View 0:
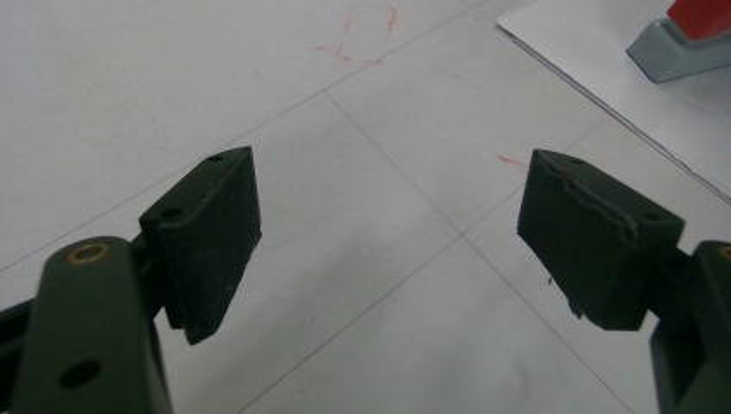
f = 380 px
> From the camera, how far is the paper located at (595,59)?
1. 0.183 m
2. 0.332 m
1. 0.183 m
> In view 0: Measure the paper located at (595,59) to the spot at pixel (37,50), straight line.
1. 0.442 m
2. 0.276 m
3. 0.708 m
2. 0.276 m
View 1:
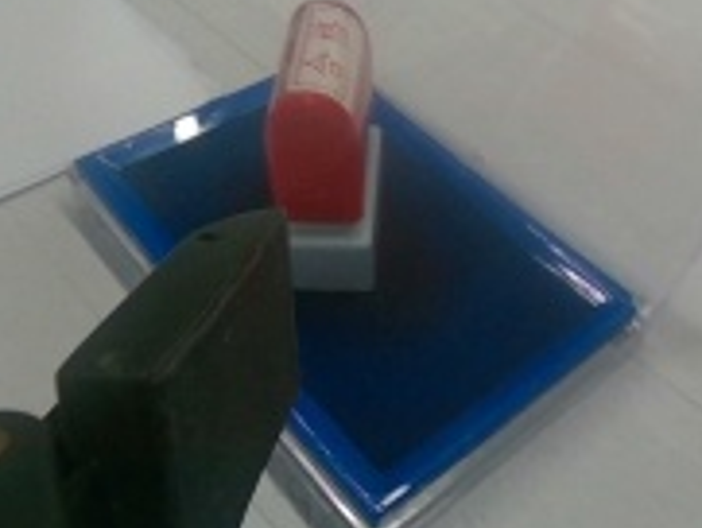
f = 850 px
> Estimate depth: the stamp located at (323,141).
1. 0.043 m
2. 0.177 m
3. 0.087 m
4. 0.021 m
2. 0.177 m
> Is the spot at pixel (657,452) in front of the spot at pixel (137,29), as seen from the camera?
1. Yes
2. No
1. Yes
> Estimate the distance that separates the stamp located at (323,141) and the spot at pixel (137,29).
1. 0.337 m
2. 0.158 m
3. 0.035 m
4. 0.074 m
2. 0.158 m
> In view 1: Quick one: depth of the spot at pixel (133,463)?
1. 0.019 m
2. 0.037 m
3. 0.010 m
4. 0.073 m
4. 0.073 m
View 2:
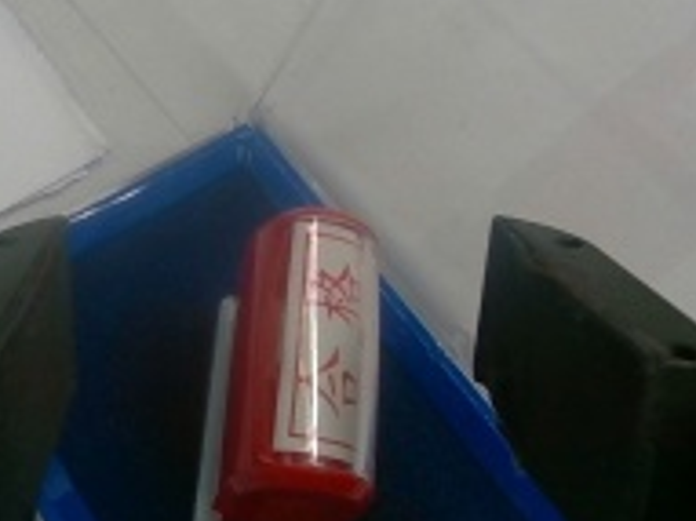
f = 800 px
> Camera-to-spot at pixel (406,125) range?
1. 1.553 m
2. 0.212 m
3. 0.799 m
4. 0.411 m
2. 0.212 m
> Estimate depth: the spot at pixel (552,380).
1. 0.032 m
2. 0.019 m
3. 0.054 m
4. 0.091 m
4. 0.091 m
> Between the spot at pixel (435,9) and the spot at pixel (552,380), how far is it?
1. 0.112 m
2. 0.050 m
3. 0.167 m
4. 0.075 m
3. 0.167 m
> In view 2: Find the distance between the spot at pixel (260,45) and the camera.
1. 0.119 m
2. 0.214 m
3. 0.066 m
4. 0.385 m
2. 0.214 m
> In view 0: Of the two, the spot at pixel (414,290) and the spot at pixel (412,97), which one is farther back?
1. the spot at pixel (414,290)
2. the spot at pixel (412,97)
2. the spot at pixel (412,97)
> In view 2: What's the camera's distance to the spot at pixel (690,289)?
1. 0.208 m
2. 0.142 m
1. 0.208 m
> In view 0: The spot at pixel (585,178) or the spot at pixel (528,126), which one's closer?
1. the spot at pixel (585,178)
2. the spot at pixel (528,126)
1. the spot at pixel (585,178)
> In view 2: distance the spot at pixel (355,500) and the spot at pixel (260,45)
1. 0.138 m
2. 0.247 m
1. 0.138 m
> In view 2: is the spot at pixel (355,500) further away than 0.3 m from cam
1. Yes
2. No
2. No
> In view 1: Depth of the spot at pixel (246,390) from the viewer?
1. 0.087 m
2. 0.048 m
1. 0.087 m
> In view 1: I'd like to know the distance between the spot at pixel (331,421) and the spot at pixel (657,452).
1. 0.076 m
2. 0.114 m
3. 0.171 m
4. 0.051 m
1. 0.076 m
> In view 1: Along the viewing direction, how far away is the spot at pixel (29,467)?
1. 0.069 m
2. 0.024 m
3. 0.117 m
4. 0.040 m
1. 0.069 m
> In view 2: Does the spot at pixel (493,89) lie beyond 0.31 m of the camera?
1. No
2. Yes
1. No
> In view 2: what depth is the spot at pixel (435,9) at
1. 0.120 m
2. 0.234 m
2. 0.234 m
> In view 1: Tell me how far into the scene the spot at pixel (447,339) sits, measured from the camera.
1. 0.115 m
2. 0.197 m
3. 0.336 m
2. 0.197 m
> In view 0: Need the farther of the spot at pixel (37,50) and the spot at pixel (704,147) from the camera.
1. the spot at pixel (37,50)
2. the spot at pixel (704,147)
1. the spot at pixel (37,50)
